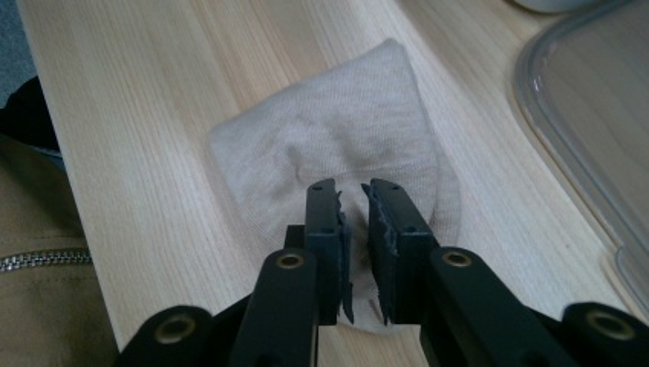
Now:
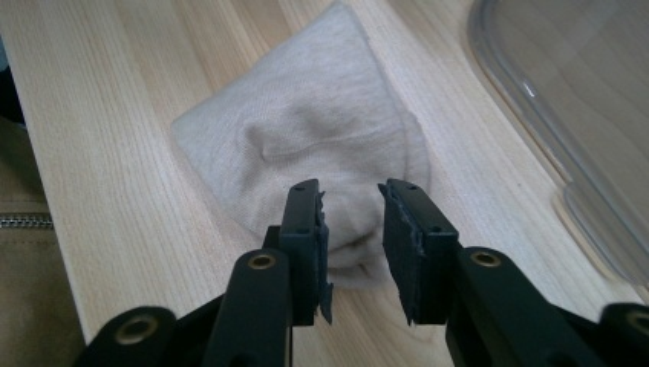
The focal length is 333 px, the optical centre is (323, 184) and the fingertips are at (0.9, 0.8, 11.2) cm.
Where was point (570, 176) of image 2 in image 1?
[621, 240]
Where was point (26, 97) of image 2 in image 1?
[58, 115]
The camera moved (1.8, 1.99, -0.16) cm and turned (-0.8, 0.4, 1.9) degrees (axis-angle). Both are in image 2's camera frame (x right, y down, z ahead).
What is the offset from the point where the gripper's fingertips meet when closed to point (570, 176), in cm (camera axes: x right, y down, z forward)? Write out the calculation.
Same point in image 1: (621, 240)
Lens distortion: small
Without the rotation = (621, 240) rotated by (0.8, -0.4, -1.9) degrees = (618, 225)
Parallax in y = 225 − 176 = 49 px
Pixels from centre = 225 − 184 = 41 px
Depth = (focal length × move down − pixels from centre × move ahead) / parallax = (333 × 1.99 − 41 × (-0.16)) / 49 = (662.67 − (-6.56)) / 49 = 669.23 / 49 = 13.7 cm
Right of the camera = (x − centre x) × depth / focal length = (570 − 323) × 13.7 / 333 = 10.2 cm
Down from the camera = (y − centre y) × depth / focal length = (176 − 184) × 13.7 / 333 = -0.3 cm
Offset = (right, down, depth) − fingertips = (10.2, -0.3, 13.7) − (0.9, 0.8, 11.2) = (9.3, -1.1, 2.5) cm
Would closing now pinch that exact spot? no
